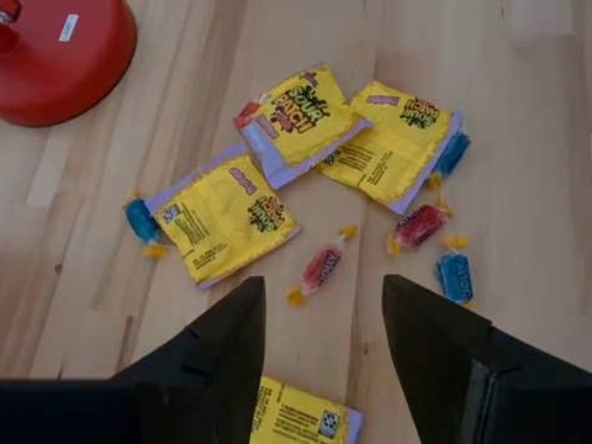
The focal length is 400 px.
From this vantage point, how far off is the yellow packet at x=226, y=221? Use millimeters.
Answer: 262 millimeters.
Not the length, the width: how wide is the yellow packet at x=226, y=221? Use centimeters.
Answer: 7.1 centimeters.
